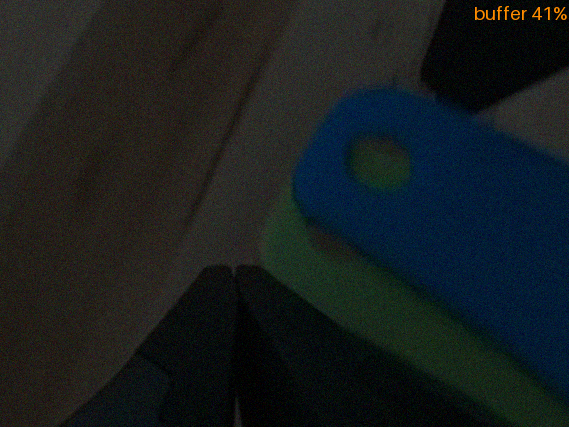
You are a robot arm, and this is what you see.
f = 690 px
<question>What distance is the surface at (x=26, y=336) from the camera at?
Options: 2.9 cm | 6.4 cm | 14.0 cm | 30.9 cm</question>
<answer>14.0 cm</answer>
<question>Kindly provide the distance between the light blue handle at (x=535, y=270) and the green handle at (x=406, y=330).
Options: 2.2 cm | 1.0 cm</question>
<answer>2.2 cm</answer>
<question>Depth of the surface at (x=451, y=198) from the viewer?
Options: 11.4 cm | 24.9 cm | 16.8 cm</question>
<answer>11.4 cm</answer>
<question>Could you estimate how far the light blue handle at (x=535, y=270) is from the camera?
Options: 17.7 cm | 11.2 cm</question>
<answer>11.2 cm</answer>
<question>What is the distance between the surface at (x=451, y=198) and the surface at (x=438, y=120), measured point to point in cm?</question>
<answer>1.4 cm</answer>
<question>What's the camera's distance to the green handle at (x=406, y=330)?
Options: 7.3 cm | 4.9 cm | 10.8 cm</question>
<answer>10.8 cm</answer>
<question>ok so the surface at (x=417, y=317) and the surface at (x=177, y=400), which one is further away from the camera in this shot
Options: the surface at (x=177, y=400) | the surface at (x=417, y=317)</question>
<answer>the surface at (x=417, y=317)</answer>
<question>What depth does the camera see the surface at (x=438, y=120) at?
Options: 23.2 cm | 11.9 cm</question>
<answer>11.9 cm</answer>
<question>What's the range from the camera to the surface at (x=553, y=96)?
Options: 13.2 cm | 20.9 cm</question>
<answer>20.9 cm</answer>
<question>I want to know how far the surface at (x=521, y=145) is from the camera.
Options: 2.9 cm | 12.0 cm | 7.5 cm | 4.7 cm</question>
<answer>12.0 cm</answer>
